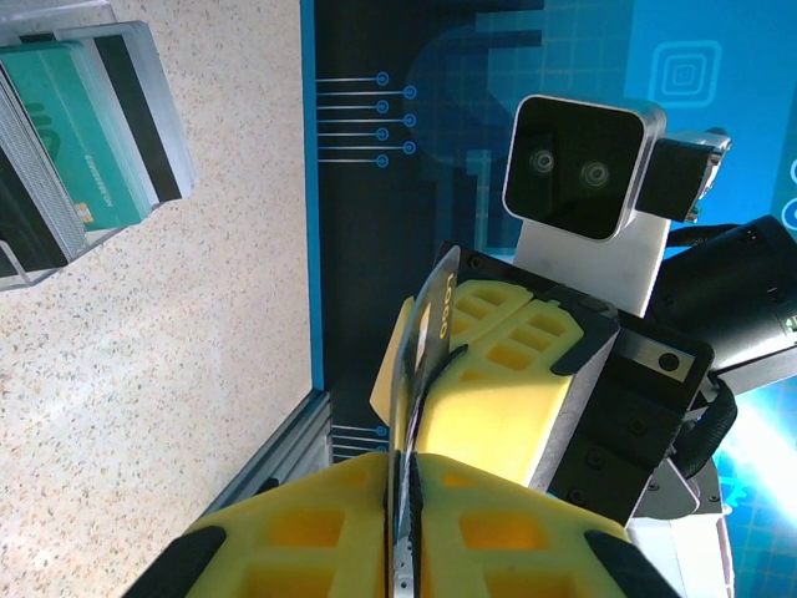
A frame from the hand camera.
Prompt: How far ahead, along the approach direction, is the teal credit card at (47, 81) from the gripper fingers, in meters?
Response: 0.162

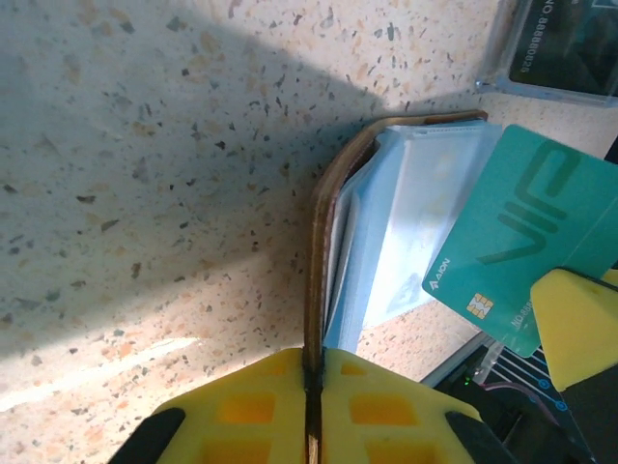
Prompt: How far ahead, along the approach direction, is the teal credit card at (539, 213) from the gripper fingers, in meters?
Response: 0.066

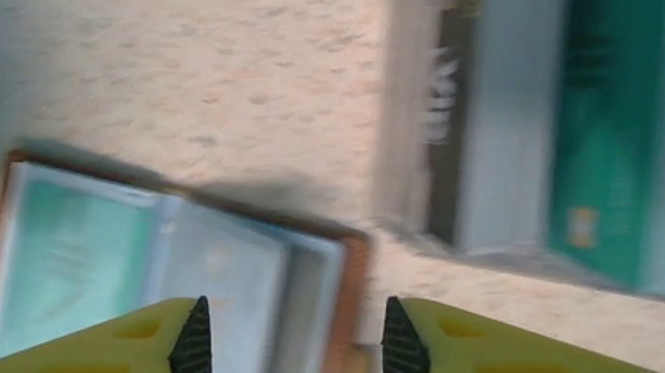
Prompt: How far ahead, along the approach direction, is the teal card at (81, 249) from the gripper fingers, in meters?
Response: 0.125

